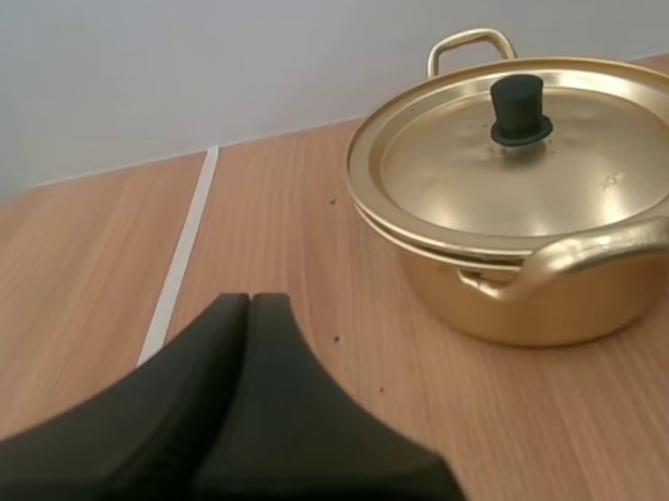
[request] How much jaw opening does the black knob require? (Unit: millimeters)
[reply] 20 millimetres
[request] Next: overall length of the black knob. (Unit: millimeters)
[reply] 32 millimetres
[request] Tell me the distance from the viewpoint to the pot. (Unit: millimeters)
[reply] 196 millimetres
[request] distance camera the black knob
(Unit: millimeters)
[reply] 253 millimetres
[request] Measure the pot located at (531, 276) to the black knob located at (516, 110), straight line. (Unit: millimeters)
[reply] 87 millimetres
